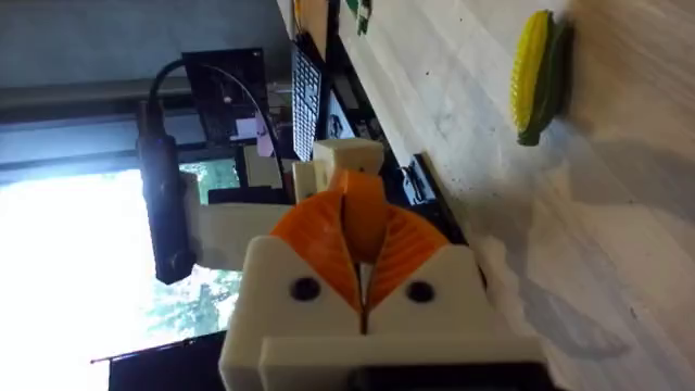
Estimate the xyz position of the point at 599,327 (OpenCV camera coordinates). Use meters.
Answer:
(0.174, 0.097, 0.279)

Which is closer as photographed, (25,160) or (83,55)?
(83,55)

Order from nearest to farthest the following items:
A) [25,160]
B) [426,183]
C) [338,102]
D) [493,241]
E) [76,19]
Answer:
[493,241]
[426,183]
[338,102]
[76,19]
[25,160]

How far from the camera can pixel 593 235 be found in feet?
0.899

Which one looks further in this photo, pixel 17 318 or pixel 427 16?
pixel 17 318

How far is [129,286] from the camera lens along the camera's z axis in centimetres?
317.4

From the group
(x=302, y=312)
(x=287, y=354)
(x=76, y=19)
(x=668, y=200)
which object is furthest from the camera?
(x=76, y=19)

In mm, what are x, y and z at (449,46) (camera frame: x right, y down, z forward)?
(104, -154, 426)

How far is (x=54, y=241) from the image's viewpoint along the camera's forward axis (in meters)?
3.054

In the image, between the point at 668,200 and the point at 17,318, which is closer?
the point at 668,200

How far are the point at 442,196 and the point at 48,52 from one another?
118.55 inches

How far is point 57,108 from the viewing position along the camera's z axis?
2718mm

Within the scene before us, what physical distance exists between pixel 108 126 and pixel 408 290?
328.8 centimetres

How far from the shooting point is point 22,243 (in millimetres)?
3001

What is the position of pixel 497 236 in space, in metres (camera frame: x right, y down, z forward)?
(0.141, 0.045, 0.384)

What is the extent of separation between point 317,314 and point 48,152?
355.8 cm

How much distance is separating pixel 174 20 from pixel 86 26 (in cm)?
51.3

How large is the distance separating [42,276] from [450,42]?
3681 millimetres

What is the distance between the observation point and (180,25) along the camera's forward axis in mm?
2635

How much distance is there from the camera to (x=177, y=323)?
323.4 centimetres

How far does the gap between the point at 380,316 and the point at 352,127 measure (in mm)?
731

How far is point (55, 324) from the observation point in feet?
9.993

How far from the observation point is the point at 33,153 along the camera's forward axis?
2.873m
